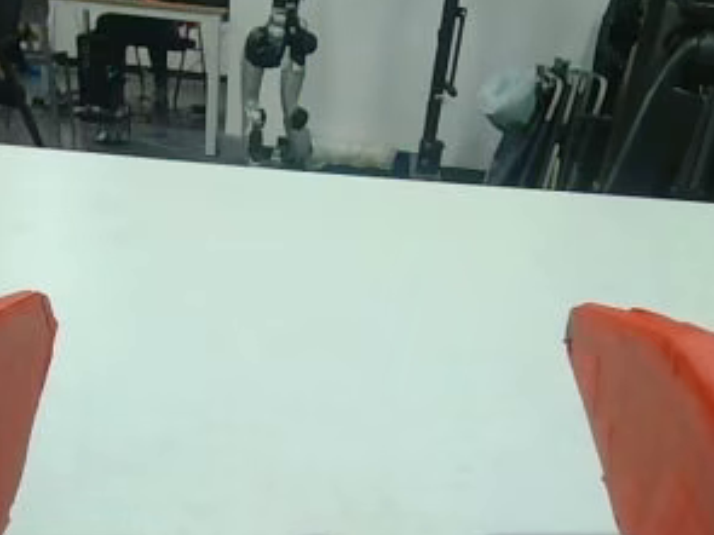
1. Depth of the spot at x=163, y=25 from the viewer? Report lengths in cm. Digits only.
368.5
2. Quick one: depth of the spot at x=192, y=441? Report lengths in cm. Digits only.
25.6
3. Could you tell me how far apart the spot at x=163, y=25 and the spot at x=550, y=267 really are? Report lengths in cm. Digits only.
355.0
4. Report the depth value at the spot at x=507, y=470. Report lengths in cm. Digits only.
26.3
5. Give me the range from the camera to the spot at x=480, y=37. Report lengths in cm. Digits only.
321.2
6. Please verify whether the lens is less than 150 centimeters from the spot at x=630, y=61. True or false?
false
